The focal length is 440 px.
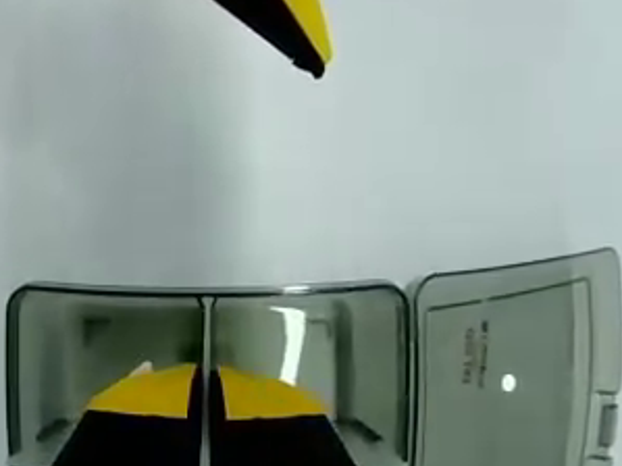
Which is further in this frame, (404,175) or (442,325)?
(404,175)

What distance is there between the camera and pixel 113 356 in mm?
147

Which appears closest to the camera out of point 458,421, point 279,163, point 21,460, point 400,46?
point 21,460

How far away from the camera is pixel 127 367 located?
0.483 ft

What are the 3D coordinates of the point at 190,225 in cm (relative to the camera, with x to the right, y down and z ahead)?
(-4.5, -0.2, 16.2)

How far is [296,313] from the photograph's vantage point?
6.42 inches

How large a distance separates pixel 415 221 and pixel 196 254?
8.9 cm

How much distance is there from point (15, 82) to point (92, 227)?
0.081 meters

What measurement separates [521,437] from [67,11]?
27.6 centimetres

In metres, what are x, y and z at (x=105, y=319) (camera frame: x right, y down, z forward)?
(-0.074, 0.034, 0.148)

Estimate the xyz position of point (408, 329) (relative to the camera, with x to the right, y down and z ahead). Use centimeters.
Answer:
(3.0, 2.9, 12.9)

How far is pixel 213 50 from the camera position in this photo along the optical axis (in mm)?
177

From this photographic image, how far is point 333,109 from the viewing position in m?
0.183

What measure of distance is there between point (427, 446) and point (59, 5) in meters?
0.246

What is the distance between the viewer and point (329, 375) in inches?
6.37

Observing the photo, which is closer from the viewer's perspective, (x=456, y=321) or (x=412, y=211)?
(x=456, y=321)

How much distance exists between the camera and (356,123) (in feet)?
0.602

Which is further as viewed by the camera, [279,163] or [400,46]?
[400,46]

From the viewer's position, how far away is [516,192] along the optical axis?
0.195 metres

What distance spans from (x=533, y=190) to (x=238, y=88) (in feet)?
0.488

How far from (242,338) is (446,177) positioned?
10.8 cm

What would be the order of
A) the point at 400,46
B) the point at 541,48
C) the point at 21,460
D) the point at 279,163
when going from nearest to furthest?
the point at 21,460
the point at 279,163
the point at 400,46
the point at 541,48

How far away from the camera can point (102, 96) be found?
6.43 inches
